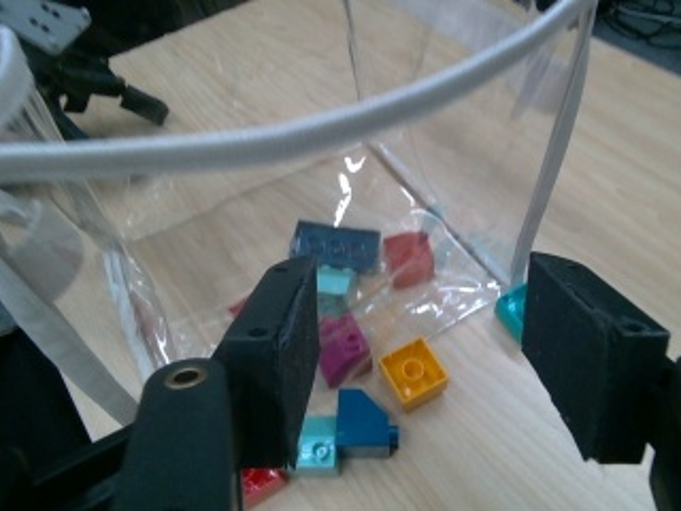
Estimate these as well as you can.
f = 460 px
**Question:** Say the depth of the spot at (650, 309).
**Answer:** 302mm

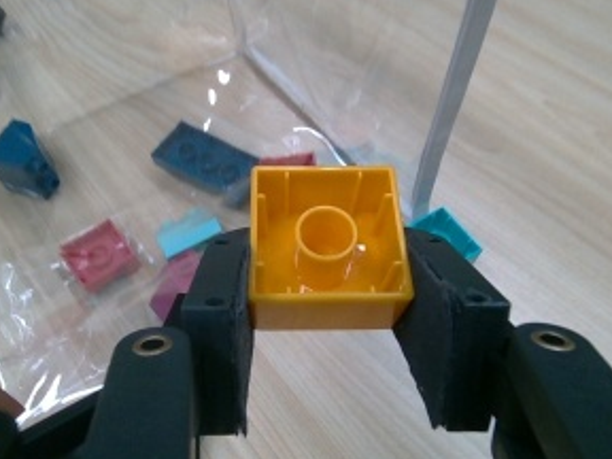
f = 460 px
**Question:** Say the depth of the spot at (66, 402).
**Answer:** 217mm

